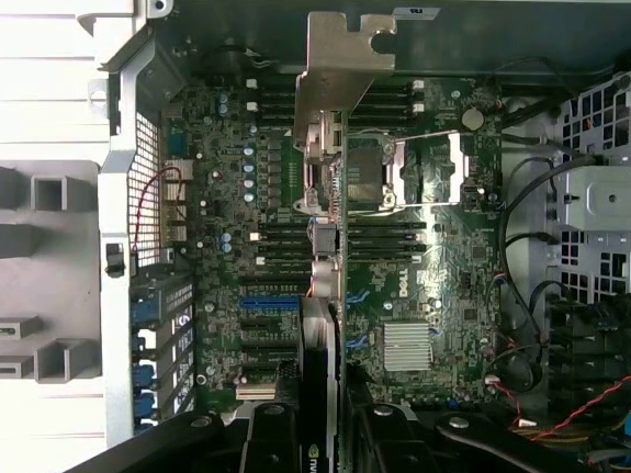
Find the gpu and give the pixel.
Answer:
(324, 252)

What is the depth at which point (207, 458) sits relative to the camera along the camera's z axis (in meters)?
0.091

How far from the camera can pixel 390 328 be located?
398 mm

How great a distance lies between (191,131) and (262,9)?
155 millimetres

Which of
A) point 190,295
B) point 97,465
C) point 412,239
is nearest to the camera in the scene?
point 97,465

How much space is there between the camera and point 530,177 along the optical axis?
42.0 cm

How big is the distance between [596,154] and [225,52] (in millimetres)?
322

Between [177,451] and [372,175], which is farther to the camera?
[372,175]

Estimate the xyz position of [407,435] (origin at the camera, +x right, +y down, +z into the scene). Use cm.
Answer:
(2.0, 4.3, 9.4)

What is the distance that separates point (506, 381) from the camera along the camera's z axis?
16.14 inches

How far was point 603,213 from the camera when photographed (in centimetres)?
33.2

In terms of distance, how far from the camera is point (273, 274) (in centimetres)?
39.4

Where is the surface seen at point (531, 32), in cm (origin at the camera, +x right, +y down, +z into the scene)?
(15.3, -14.5, 31.2)

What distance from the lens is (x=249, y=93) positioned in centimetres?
38.6

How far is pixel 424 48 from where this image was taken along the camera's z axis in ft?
1.148

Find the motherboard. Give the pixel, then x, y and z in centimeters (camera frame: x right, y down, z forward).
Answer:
[225, 252], at (-8.2, 1.5, 39.3)

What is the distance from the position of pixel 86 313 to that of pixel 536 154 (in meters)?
0.459

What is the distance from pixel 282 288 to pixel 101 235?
18.6 cm

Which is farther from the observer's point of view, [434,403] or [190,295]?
[434,403]
